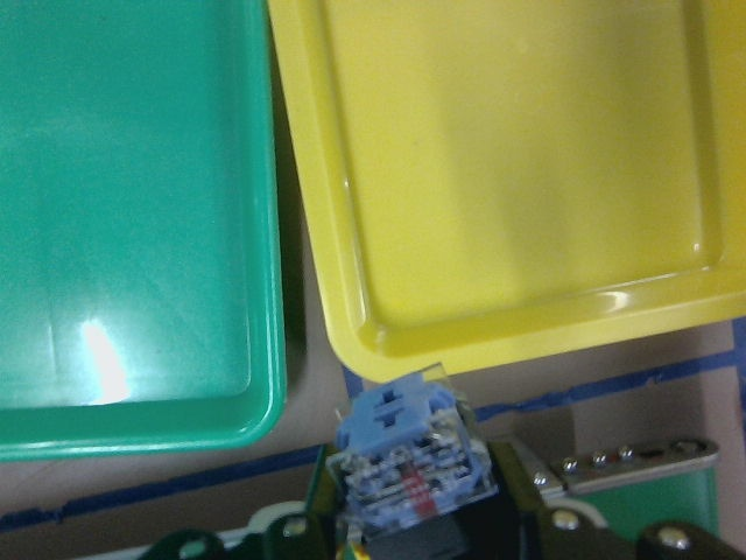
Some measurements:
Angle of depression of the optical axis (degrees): 82
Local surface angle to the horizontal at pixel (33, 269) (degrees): 0
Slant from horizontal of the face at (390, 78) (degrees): 0
